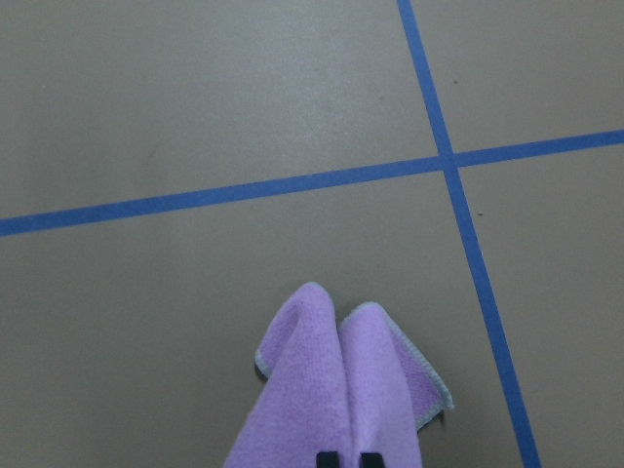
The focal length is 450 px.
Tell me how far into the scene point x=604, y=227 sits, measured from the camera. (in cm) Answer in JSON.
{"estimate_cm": 29.2}
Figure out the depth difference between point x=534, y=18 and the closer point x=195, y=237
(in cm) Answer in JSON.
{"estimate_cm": 6.4}
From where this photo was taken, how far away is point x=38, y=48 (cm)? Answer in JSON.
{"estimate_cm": 29.1}
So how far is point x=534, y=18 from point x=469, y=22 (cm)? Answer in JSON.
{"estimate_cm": 5.2}
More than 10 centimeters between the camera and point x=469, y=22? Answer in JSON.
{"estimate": true}
